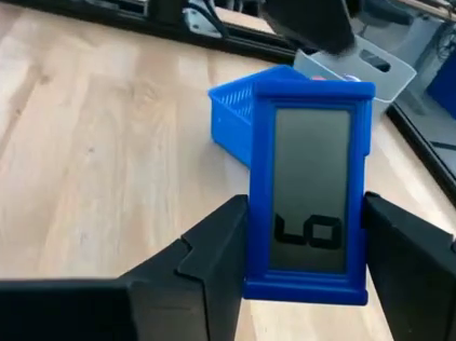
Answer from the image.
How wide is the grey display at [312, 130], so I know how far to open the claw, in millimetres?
20 mm
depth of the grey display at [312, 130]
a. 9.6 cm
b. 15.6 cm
a
